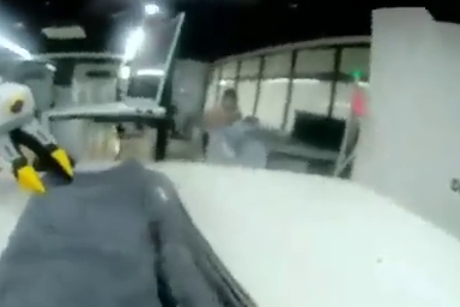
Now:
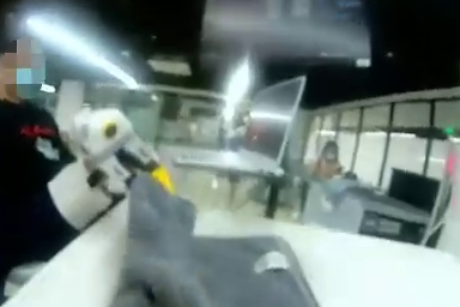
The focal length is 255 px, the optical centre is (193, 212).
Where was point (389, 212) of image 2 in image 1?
[294, 152]
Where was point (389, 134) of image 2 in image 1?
[292, 80]
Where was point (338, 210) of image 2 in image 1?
[240, 154]
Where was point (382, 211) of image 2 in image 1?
[286, 151]
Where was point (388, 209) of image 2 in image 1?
[292, 148]
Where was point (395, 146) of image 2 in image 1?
[299, 91]
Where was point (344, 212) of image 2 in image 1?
[246, 155]
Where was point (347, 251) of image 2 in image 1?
[245, 184]
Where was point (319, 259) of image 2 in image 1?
[211, 193]
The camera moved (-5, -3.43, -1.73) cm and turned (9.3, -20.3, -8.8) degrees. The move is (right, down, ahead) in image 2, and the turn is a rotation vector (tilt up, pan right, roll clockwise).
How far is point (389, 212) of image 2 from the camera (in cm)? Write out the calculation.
Match in image 1: (294, 152)
Lens distortion: too large to triangulate
Depth by eye: about 176.3 cm
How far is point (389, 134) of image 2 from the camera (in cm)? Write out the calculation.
Match in image 1: (292, 80)
Lens distortion: too large to triangulate
Depth by eye: about 324.6 cm
